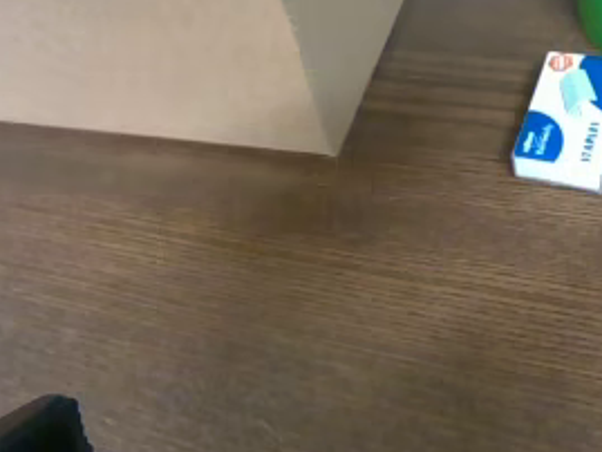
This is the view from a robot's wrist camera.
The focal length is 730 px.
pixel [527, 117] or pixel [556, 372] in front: pixel [556, 372]
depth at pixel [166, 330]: 0.271 m
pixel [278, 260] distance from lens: 0.270 m
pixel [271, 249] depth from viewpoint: 0.274 m
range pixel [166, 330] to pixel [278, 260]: 0.045 m
